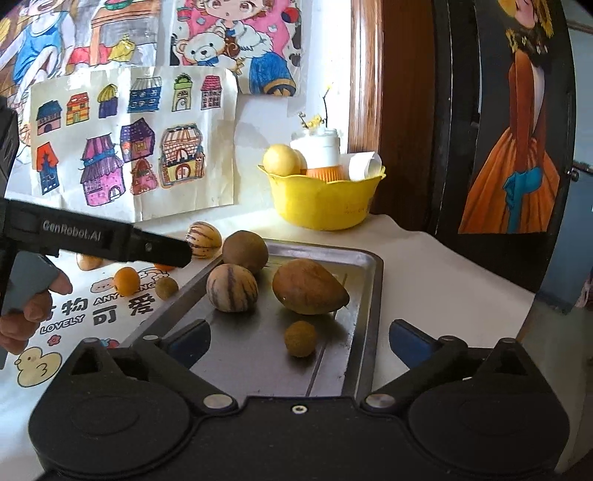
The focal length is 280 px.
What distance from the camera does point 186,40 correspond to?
329 millimetres

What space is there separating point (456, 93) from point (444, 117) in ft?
0.254

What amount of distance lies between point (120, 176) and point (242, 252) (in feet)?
0.839

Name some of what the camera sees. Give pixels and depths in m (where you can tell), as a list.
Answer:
- orange fruit (163, 266)
- counter (445, 274): 0.337 m
- metal tray (374, 281): 0.289 m

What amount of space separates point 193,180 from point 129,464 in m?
0.467

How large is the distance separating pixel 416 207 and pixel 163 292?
590 millimetres

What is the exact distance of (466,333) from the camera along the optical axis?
235 millimetres

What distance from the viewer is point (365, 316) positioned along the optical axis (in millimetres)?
246

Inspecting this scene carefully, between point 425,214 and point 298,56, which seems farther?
point 425,214

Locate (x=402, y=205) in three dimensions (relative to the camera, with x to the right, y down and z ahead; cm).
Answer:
(23.6, -11.4, 60.0)

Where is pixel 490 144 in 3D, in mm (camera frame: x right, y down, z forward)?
(527, -306, 588)

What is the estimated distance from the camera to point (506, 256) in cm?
79.9

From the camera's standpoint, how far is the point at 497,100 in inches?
20.90

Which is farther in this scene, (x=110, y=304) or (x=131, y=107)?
(x=131, y=107)

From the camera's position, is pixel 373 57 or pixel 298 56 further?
pixel 298 56

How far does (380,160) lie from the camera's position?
1.505 feet

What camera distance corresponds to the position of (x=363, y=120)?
18.60 inches

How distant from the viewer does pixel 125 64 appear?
0.289m
